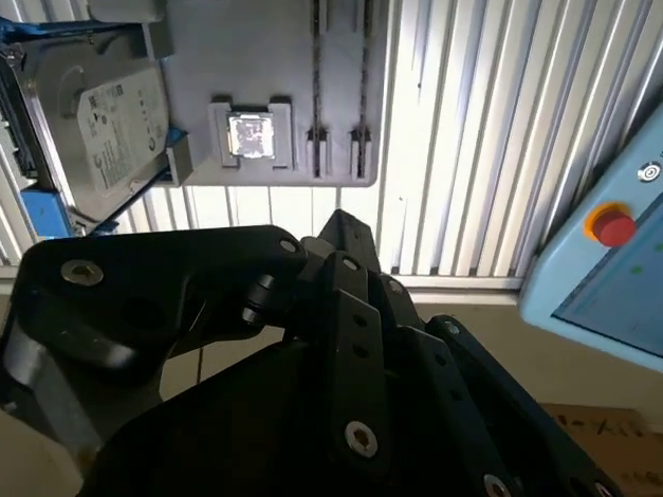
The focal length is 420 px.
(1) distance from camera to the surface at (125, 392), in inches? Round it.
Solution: The camera is 3 in from the surface at (125, 392).
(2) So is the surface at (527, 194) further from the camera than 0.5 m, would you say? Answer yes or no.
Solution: No.
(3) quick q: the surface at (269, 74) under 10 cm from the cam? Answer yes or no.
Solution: No.
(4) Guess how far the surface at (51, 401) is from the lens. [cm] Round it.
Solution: Somewhere near 7 cm.
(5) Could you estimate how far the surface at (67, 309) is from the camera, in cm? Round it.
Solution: Depth: 6 cm.
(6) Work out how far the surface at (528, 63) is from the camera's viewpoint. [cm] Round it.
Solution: I'd estimate 32 cm.
